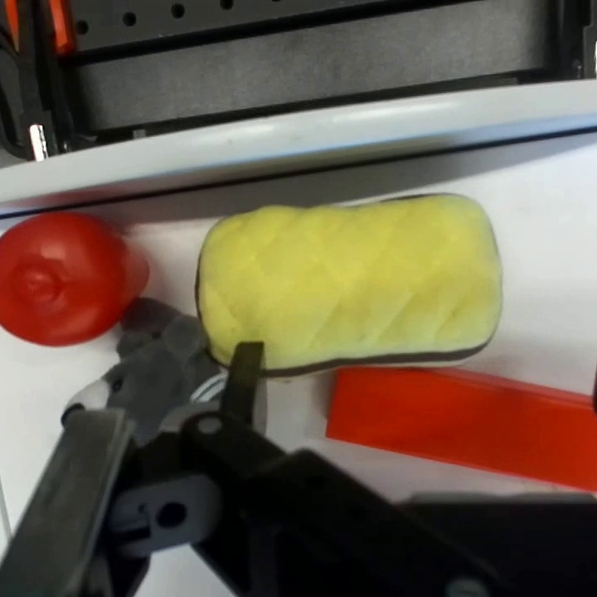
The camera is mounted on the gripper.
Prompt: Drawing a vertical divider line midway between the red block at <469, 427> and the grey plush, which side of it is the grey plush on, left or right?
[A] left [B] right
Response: [A] left

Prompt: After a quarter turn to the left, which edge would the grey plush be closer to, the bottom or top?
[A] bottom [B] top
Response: [A] bottom

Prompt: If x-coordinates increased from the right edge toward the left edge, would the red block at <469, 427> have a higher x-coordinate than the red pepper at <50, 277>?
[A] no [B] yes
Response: [A] no

